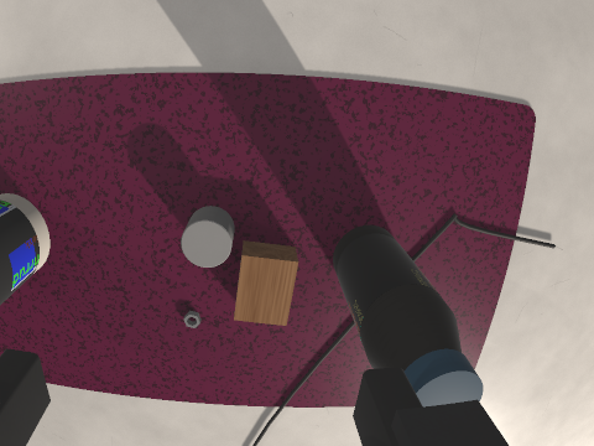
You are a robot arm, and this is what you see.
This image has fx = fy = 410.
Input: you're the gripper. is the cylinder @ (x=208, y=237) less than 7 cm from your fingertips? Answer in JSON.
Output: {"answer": false}
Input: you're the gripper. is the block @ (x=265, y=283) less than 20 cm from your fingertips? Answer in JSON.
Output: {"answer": true}
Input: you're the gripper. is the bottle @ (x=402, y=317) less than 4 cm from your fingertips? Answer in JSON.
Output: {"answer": false}
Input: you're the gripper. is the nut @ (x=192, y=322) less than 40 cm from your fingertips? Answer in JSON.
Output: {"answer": true}
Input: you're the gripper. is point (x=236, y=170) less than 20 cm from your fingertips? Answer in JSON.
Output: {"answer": true}
